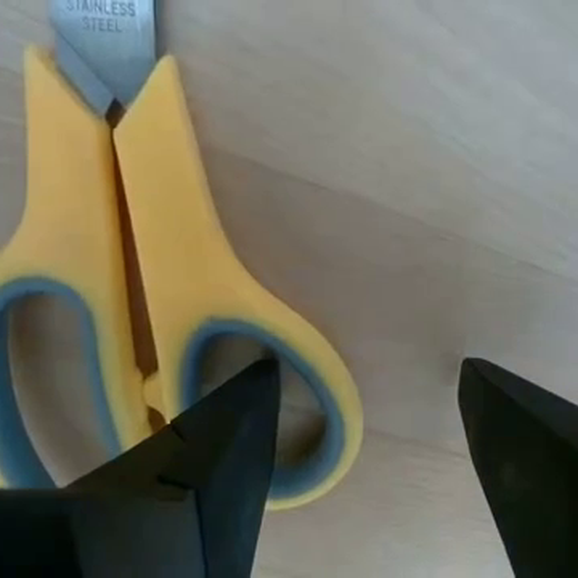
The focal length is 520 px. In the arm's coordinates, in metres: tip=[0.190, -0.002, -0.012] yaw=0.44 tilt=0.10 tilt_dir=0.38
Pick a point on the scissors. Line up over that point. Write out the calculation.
Scissors: pixel (113, 154)
Going straight down, the gripper lands at: (364, 385)
Offset right in the image ≈ -0.044 m
Offset up in the image ≈ 0.048 m
Image right, in the arm's axes = (cos(yaw), sin(yaw)) = (cos(0.44), sin(0.44)) = (0.905, 0.426)
Image up, in the arm's axes = (-sin(yaw), cos(yaw)) = (-0.426, 0.905)
Move = offset right · image right + offset up · image up = -0.044 · (0.905, 0.426) + 0.048 · (-0.426, 0.905) = (-0.060, 0.025) m
Target = tip + move = (0.190, -0.002) + (-0.060, 0.025) = (0.130, 0.023) m
Length of the move = √((-0.060)² + 0.025²) = 0.065 m
Lined up already (within 0.02 m)? 0.065 ≥ 0.02, so no
